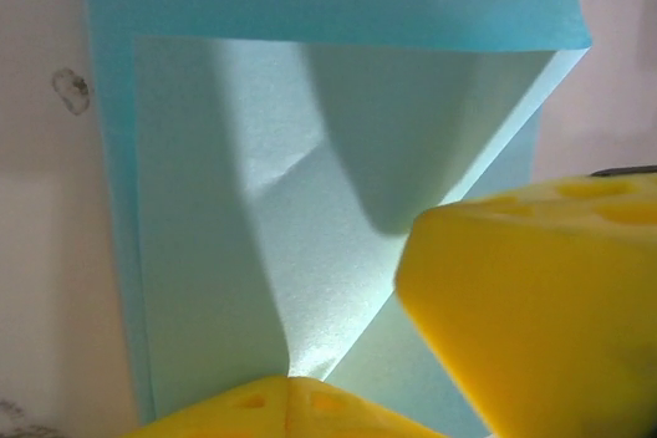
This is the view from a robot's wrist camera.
What distance along the pointing axis separates the jaws from the teal paper near 495,4? Give it in cm. Return JSON.
Answer:
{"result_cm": 3.9}
Estimate how far the teal paper near 495,4 sits to the left or right of the gripper tips. Give it in cm. Return JSON. Count right as positive.
Answer:
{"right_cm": 4.0}
